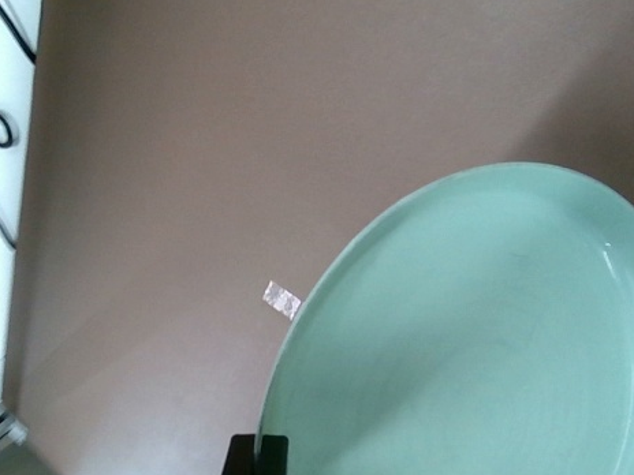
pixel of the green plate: (492, 371)
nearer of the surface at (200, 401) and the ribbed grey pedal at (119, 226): no ribbed grey pedal in view
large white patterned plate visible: no
